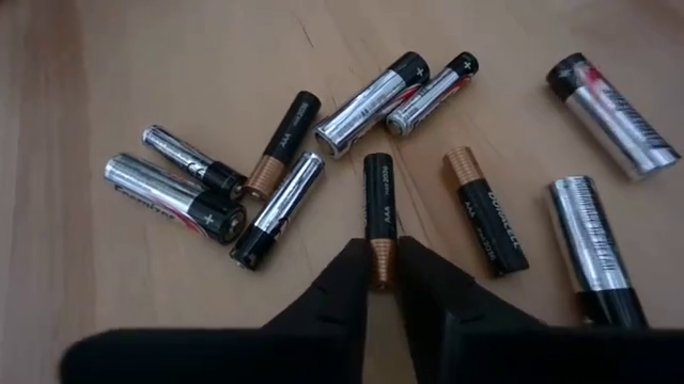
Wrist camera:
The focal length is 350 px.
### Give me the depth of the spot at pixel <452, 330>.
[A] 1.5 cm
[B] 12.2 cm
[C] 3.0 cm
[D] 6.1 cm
D

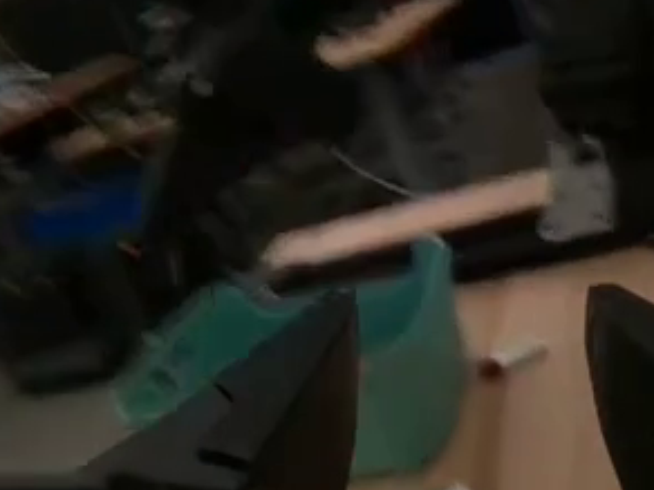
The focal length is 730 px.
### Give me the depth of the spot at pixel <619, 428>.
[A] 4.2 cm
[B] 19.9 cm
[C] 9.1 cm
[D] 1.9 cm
C

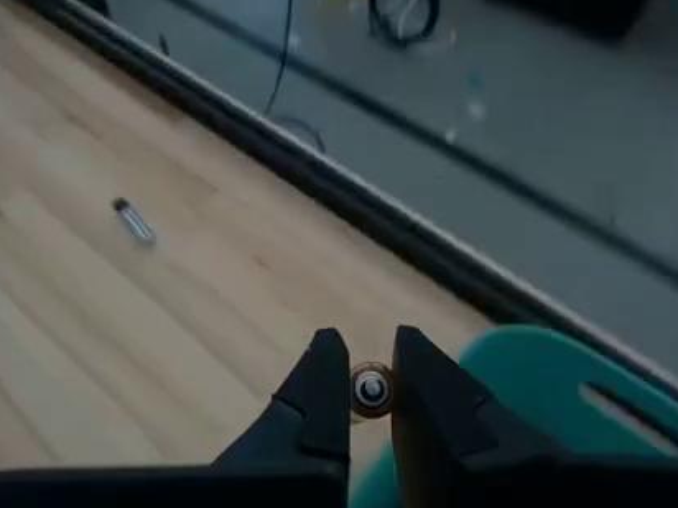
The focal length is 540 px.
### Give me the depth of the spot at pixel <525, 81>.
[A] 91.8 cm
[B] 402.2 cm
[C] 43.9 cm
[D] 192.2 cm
D

